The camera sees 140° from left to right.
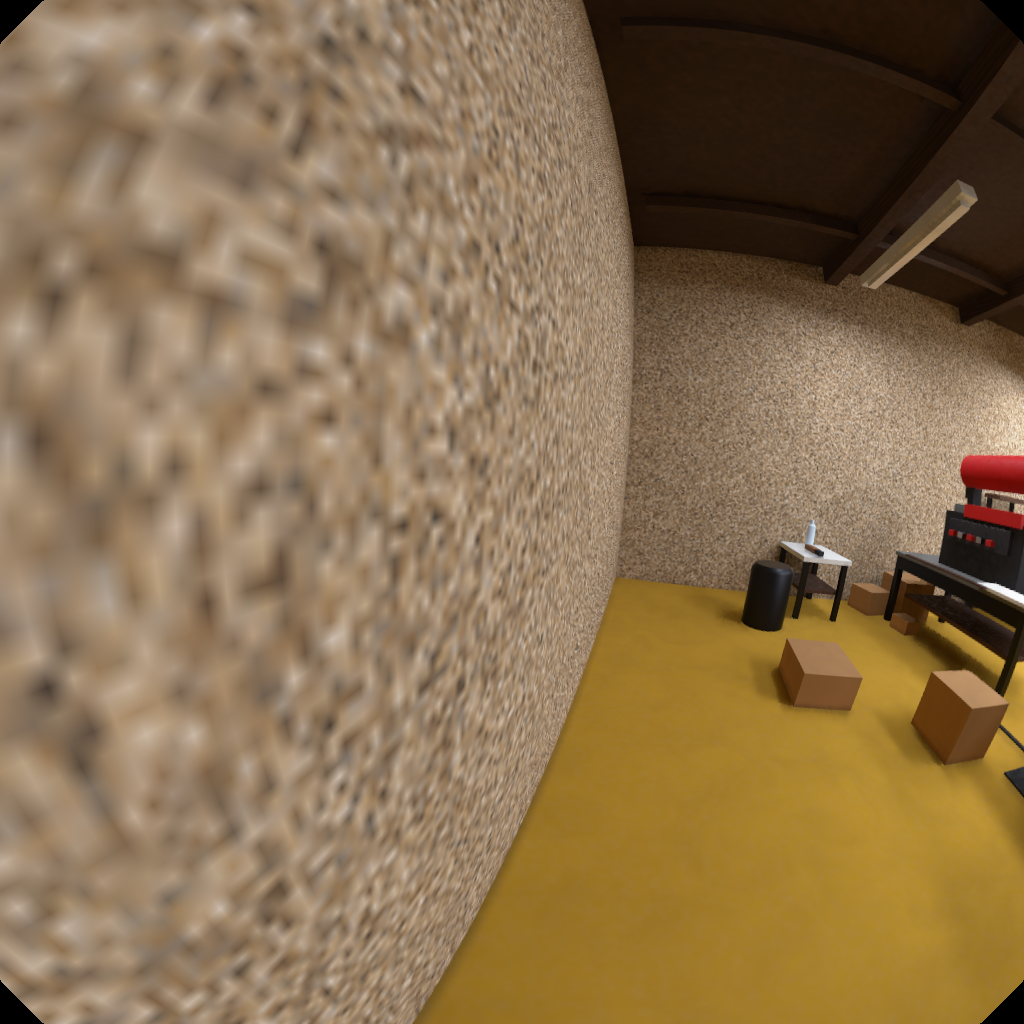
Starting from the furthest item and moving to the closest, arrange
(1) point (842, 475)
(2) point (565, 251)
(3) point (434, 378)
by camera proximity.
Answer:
(1) point (842, 475) > (2) point (565, 251) > (3) point (434, 378)

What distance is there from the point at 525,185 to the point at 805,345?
4.993m

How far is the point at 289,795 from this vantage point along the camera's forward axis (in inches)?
10.93

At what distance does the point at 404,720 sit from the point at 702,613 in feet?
13.018

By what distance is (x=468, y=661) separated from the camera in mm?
667

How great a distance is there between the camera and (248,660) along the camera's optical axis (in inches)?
9.86

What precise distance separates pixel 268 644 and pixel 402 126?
521 millimetres

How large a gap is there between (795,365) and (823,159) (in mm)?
2553

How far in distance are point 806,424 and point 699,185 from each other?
2.951 metres

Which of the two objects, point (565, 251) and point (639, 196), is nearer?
point (565, 251)

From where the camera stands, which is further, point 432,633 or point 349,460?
point 432,633

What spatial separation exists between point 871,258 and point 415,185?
5.773 metres

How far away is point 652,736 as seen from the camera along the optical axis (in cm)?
192.5

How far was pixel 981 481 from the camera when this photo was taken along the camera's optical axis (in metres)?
2.128

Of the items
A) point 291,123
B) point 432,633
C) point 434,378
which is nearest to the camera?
point 291,123

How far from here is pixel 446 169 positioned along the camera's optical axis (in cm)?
40.3

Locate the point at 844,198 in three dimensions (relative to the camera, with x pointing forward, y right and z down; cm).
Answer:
(226.1, 317.2, -299.1)

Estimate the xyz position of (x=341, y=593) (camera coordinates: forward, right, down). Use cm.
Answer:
(35.4, -15.5, 7.4)

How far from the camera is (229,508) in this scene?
232 millimetres

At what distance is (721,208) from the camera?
2981mm

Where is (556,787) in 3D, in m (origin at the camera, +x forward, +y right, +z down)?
(1.559, 0.196, 1.212)

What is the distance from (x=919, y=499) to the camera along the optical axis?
3568 millimetres

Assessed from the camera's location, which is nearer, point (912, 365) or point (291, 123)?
point (291, 123)
